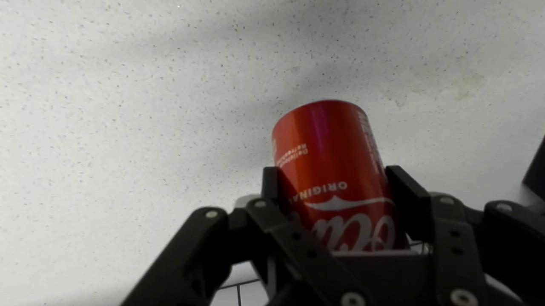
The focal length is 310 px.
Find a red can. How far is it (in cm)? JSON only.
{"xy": [332, 181], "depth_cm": 13.7}
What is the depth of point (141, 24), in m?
0.297
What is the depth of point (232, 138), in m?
0.390
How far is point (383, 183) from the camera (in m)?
0.144
